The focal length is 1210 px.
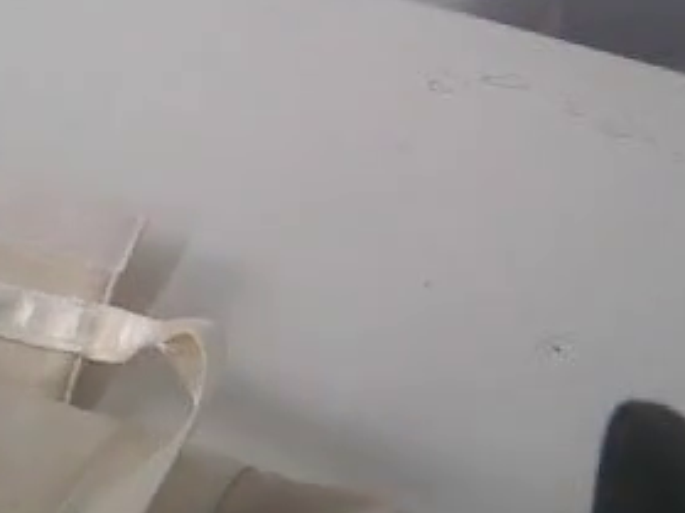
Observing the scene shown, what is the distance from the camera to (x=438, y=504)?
404 millimetres

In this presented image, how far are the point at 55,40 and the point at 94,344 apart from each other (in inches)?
6.78

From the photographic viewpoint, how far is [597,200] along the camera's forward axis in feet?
1.506

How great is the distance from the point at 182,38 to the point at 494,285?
179 mm

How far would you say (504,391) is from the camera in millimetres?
423

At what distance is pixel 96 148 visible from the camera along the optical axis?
1.612 feet

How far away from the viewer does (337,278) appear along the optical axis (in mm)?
451

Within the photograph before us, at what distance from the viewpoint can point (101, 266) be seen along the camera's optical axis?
45.3 centimetres

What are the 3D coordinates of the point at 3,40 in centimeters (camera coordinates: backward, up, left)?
(-52.8, 9.7, 15.2)

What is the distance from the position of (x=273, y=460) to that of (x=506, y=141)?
0.156 m

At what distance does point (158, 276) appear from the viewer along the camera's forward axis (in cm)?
45.4

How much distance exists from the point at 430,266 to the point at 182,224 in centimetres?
9.7

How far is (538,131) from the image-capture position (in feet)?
1.568

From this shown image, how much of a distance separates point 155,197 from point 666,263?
0.192m

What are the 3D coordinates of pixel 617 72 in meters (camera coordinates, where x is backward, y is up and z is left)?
(-0.489, 0.074, -0.109)

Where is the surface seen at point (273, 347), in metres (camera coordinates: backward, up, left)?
(-0.437, -0.033, 0.025)

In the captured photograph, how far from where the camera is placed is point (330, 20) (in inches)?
20.35

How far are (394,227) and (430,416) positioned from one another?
0.077m
